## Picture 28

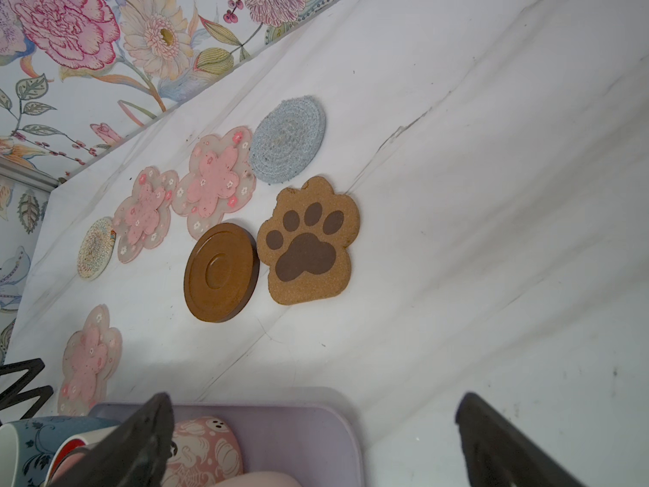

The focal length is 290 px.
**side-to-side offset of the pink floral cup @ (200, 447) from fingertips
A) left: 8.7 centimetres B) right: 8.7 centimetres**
A)

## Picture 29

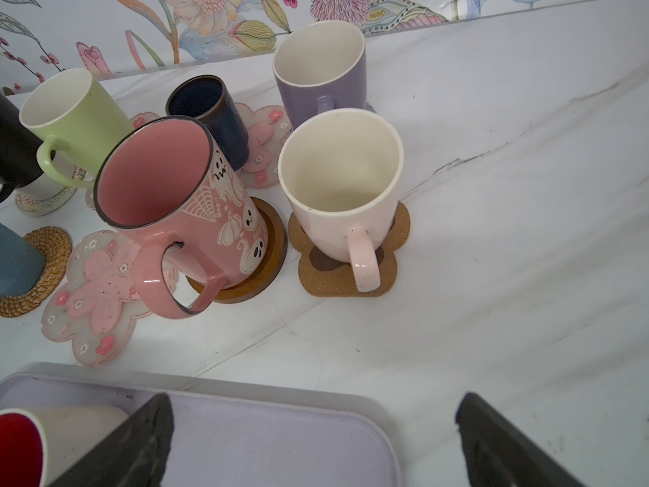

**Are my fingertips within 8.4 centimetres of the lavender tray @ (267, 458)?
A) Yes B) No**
B)

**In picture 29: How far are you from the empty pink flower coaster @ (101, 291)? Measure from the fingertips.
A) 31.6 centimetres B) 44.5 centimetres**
A)

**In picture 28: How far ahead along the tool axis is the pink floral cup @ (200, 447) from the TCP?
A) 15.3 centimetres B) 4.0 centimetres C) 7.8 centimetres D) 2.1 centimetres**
C)

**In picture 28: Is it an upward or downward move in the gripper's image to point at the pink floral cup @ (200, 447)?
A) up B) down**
B)

